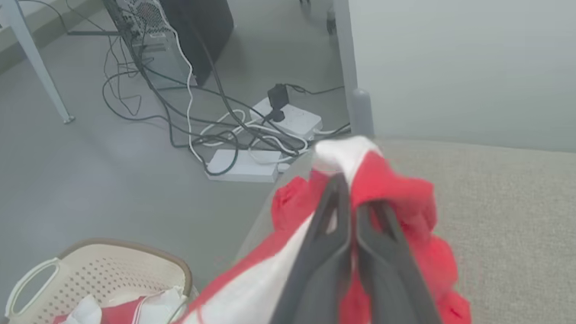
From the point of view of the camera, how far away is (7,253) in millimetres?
1085

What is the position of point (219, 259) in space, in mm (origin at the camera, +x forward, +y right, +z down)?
(872, -147, 217)

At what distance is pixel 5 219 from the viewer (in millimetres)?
1190

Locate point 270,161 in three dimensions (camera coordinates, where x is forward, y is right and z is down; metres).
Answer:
(1.039, -0.043, -0.001)

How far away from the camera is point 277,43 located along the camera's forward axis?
170.2 centimetres

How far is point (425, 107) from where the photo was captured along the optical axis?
0.73 metres

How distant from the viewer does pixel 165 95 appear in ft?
4.89

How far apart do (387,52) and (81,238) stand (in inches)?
34.68

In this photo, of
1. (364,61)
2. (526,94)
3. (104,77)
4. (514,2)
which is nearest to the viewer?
(514,2)

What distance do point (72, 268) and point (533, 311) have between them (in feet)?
2.63

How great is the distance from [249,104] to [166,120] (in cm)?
28.1

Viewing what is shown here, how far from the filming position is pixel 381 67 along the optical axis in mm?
714

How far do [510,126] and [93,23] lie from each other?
7.899ft

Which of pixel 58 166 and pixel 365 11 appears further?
pixel 58 166

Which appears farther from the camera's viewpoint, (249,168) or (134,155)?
(134,155)

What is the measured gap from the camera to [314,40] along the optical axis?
165.1cm

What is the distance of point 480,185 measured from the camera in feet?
1.21

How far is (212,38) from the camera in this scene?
1591mm

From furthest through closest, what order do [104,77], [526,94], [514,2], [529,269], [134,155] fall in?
[104,77] > [134,155] > [526,94] > [514,2] > [529,269]

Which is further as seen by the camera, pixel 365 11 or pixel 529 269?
pixel 365 11

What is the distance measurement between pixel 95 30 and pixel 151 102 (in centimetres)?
107.1

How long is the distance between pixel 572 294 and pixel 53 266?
0.87m

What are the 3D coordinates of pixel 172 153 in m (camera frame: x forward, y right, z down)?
(1.214, -0.341, -0.024)
